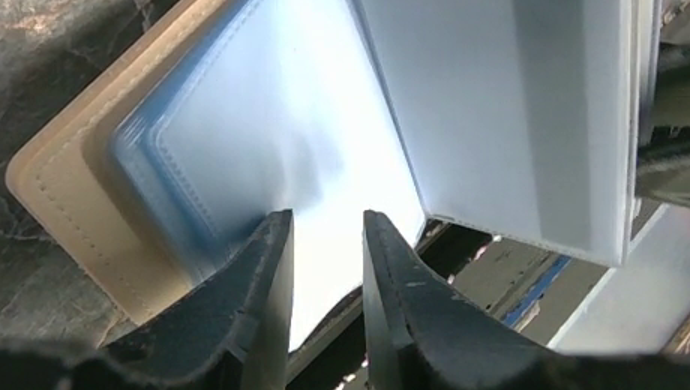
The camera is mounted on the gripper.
What's the distance to pixel <635, 12> from the camera position in cm?
11.1 cm
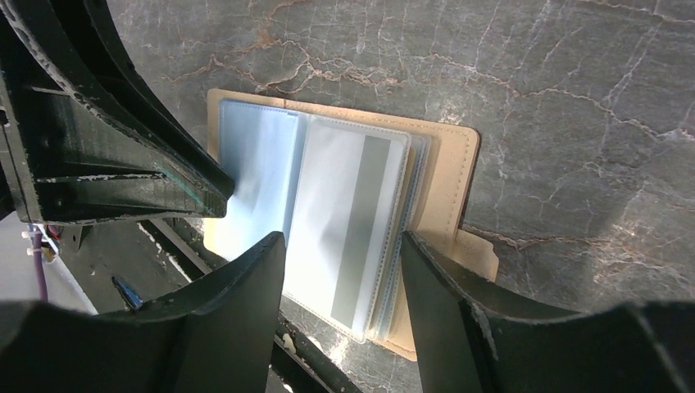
What's the distance to pixel <273, 201> from the camera position in cm?
19.3 cm
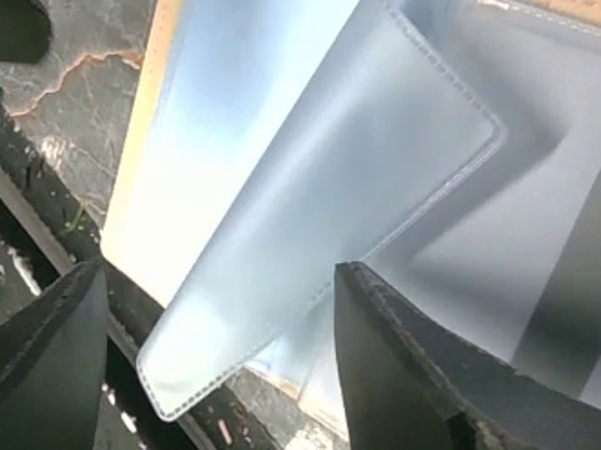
What's the distance to pixel <503, 282> from the camera position in cm?
15.1 cm
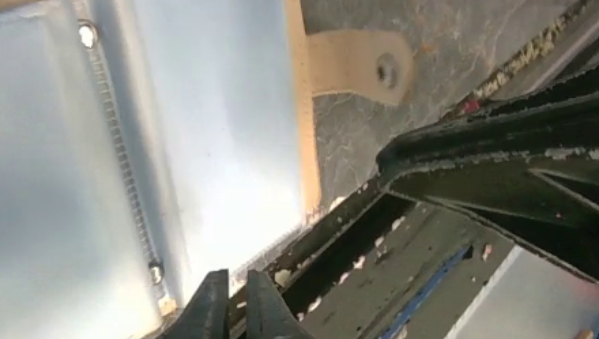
What's the distance to pixel <312, 221> from the camera position in cm?
23.6 cm
